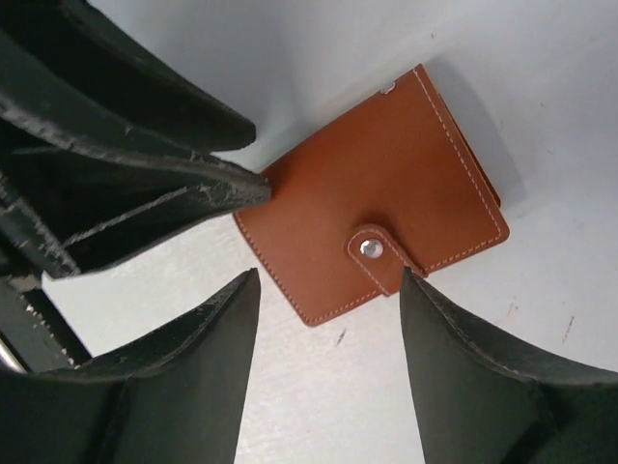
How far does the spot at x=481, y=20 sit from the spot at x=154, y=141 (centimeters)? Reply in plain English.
The spot at x=481, y=20 lies at a distance from the spot at x=154, y=141 of about 13.2 centimeters.
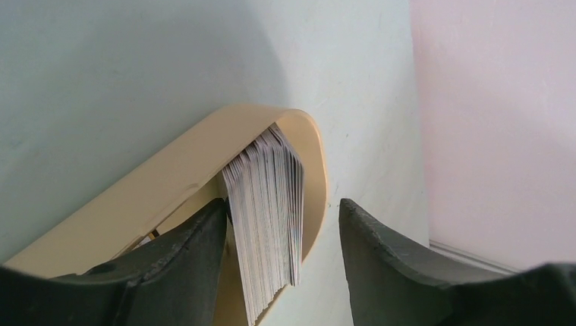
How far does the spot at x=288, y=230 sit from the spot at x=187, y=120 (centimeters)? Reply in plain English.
The spot at x=288, y=230 lies at a distance from the spot at x=187, y=120 of about 7.5 centimeters.
